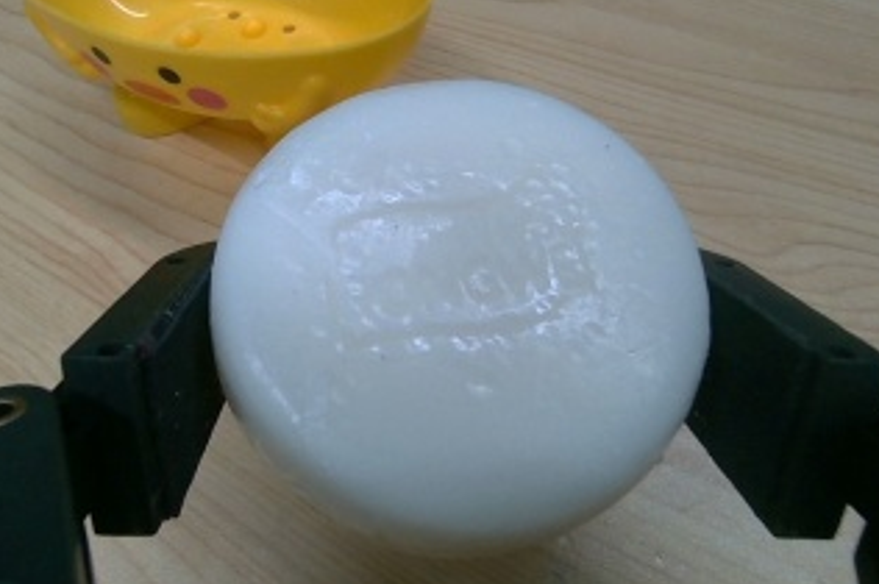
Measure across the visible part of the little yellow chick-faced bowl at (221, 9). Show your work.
Real size ≈ 9.9 cm
Edges: (40, 33), (421, 33)
Size in the image = 421 - 40 = 381 px
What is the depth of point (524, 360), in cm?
6.8
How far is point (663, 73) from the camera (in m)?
0.206
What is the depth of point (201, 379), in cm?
8.1
